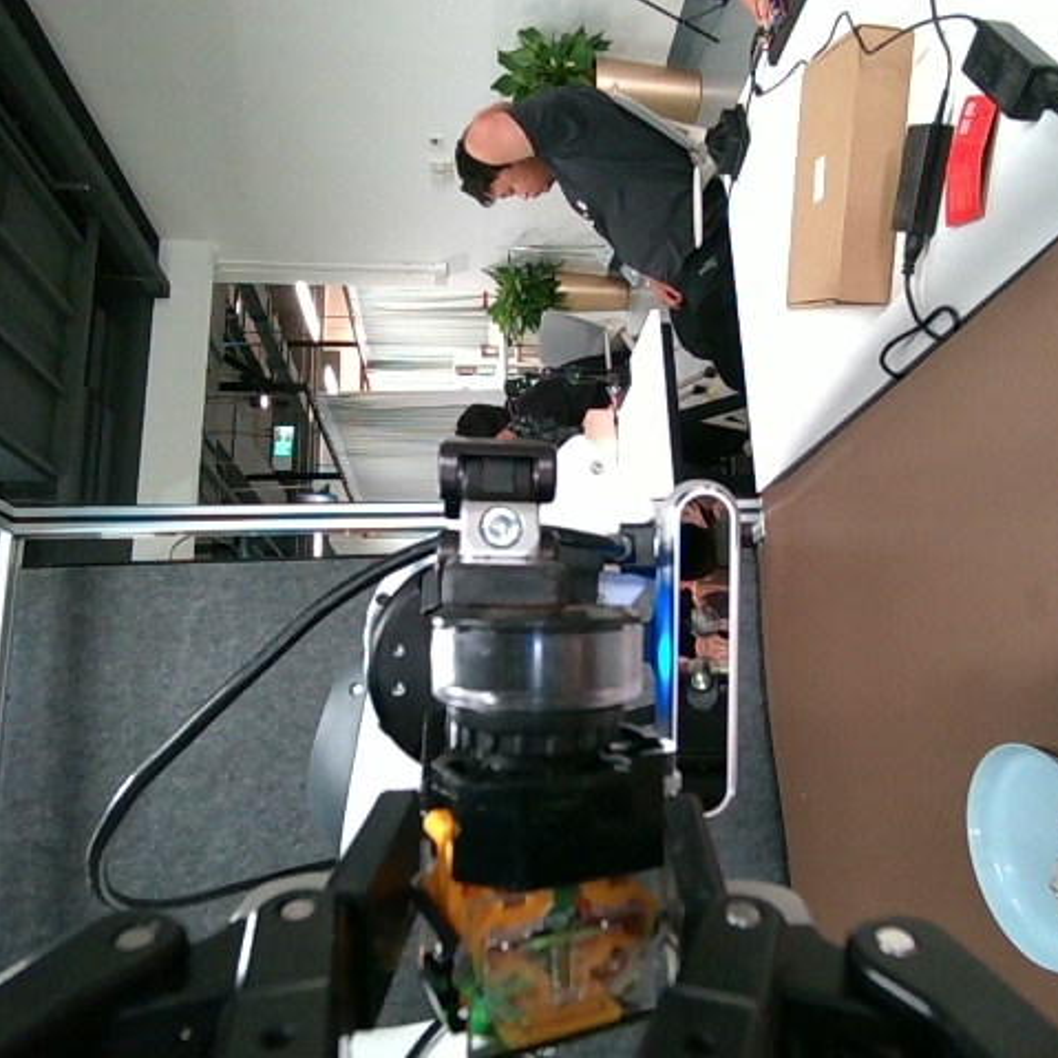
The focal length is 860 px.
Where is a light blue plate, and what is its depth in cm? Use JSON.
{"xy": [1025, 791], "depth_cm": 73.8}
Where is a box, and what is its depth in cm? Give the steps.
Position in the image: (853, 91)
Endpoints: (837, 301), (859, 50)
Size in the image = √((859 - 837)² + (301 - 50)²) = 252 px
Actual size ≈ 26.4 cm
Distance = focal length · actual size / size in the image = 860 · 26.4 / 252 = 90.1 cm
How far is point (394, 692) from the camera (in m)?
0.30
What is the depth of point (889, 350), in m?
0.98
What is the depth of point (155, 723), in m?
1.29
